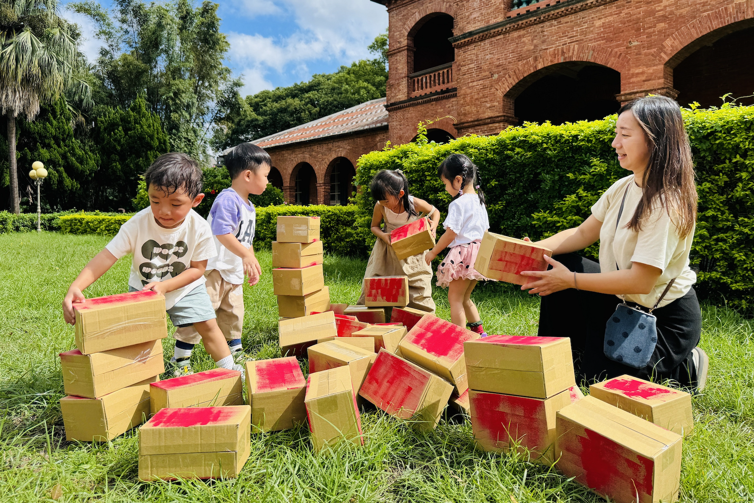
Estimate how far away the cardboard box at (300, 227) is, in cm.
341.1
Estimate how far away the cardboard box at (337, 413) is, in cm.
182.5
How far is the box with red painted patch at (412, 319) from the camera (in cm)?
325.2
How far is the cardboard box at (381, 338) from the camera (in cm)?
274.2
